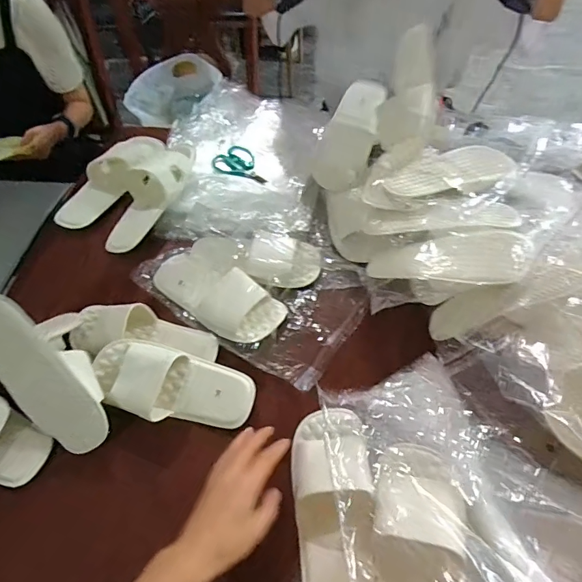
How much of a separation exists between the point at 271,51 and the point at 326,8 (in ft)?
1.208

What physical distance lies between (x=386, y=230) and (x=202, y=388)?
372mm

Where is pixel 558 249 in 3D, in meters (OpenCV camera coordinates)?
(0.347, -0.054, 0.546)

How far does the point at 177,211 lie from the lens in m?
0.790

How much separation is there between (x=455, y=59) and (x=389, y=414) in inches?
33.41

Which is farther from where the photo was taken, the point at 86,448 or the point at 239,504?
the point at 86,448

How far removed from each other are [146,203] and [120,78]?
1.024 metres

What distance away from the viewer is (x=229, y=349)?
0.639 metres

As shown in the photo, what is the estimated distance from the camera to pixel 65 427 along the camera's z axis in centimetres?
55.3

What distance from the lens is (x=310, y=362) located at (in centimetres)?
62.2

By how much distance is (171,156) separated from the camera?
0.921 meters

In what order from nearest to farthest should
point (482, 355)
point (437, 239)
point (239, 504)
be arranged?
point (239, 504)
point (482, 355)
point (437, 239)

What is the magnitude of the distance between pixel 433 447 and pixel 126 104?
1.134 m

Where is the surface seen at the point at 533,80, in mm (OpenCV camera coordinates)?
(1207, -1048, 2098)

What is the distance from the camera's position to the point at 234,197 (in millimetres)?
743

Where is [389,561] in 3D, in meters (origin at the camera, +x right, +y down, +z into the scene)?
(0.107, 0.295, 0.459)

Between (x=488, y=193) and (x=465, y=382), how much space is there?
0.308 m

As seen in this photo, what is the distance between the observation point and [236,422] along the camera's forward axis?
57.0 centimetres

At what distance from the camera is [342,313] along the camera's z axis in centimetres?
67.3

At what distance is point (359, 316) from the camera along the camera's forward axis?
66.8 centimetres

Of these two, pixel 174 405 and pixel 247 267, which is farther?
pixel 247 267

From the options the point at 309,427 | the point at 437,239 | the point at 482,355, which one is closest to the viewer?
the point at 482,355

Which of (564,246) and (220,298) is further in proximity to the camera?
(220,298)
